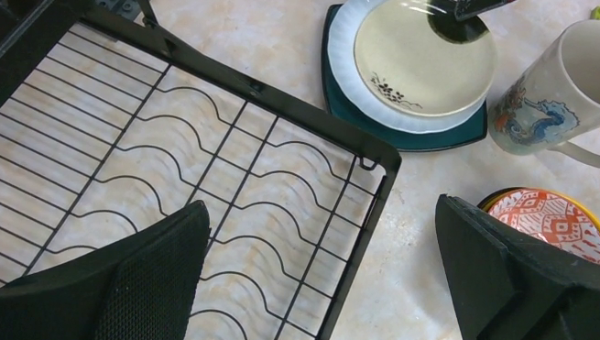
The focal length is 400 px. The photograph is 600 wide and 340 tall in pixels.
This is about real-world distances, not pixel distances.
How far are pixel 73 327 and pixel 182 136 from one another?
1.191ft

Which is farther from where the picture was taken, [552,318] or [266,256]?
[266,256]

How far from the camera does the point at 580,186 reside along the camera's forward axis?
433 mm

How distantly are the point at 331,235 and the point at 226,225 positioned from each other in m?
0.103

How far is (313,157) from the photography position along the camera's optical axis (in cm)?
42.1

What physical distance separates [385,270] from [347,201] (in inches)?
3.09

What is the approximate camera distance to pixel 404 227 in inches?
16.02

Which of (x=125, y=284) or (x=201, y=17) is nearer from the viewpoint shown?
(x=125, y=284)

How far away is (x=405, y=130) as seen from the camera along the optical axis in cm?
38.8

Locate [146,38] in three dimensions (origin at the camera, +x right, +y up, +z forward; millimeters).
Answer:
(-150, 129, 393)

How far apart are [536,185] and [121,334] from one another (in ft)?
1.505

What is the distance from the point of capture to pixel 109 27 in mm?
418

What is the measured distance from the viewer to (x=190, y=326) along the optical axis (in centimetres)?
36.8

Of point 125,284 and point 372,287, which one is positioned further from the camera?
point 372,287

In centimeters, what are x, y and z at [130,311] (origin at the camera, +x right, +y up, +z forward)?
(-3.7, -3.1, 9.1)

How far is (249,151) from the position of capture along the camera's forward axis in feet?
1.375

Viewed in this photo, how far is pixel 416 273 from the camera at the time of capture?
39.5cm
